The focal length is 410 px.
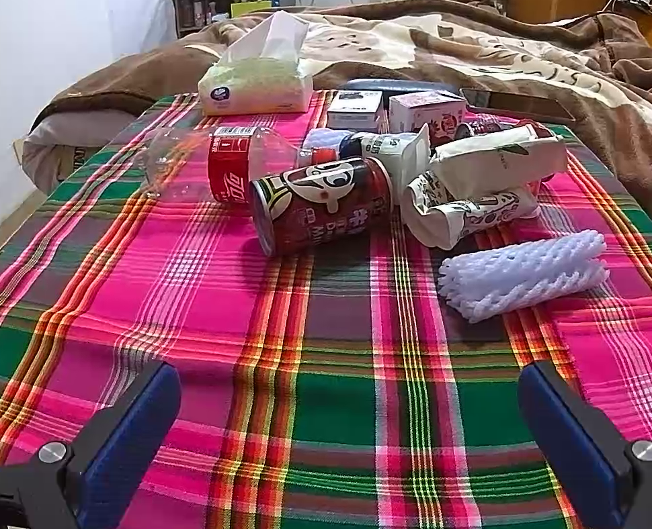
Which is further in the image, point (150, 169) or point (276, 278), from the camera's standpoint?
point (150, 169)

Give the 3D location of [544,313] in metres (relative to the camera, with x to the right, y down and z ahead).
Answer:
(0.126, 0.030, 0.216)

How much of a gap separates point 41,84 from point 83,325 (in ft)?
5.017

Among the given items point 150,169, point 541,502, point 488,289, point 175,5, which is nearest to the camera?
point 541,502

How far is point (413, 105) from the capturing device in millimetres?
349

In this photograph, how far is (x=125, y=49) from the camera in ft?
5.516

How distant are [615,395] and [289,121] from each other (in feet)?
1.368

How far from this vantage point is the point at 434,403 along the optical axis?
0.179m

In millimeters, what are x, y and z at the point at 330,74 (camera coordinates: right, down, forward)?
(5, -346, 700)

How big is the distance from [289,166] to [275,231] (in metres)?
0.077

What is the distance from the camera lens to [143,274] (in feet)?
0.844

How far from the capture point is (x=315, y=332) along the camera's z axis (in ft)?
0.712

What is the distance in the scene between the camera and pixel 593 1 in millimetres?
1442

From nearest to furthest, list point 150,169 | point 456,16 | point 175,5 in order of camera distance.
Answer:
point 150,169, point 456,16, point 175,5

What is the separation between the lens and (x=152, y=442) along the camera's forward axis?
0.090 metres

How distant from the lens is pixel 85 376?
0.192 meters

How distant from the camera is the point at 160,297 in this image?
0.787 feet

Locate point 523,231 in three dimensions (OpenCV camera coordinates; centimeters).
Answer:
(14.5, -2.3, 27.9)

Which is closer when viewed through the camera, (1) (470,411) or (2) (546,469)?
(2) (546,469)

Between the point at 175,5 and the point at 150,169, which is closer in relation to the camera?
the point at 150,169

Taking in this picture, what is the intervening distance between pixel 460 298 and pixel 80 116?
74.3 centimetres

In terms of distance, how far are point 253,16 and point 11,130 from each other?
106.5 cm

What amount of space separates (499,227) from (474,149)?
7.1cm
